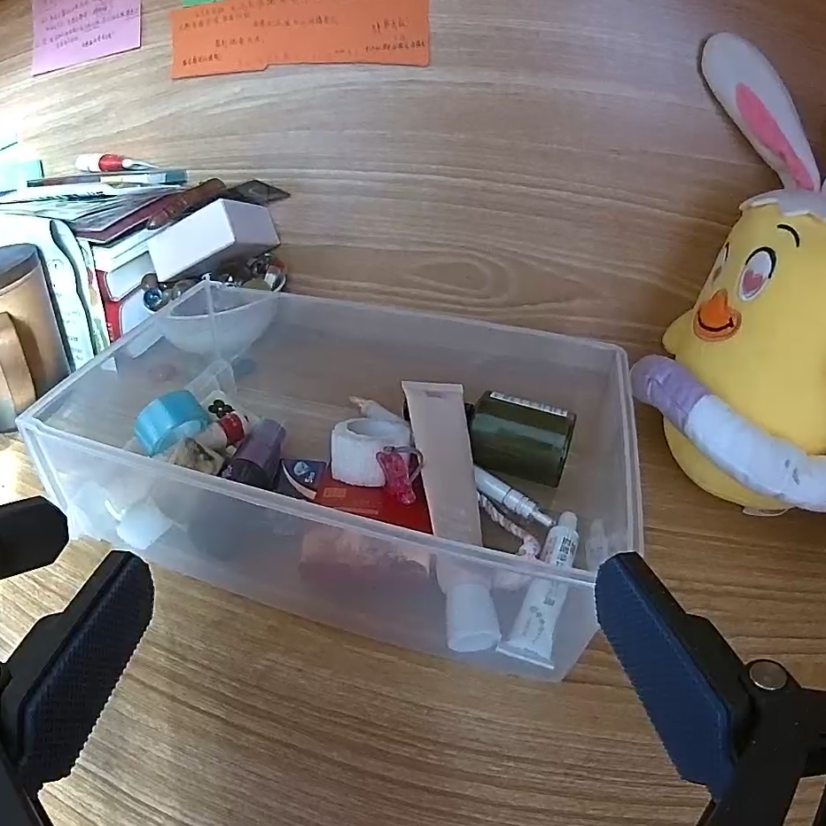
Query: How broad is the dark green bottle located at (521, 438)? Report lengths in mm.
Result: 52 mm
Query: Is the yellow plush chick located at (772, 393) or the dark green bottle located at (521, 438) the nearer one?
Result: The yellow plush chick
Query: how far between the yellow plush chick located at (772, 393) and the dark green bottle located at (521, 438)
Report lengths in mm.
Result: 129 mm
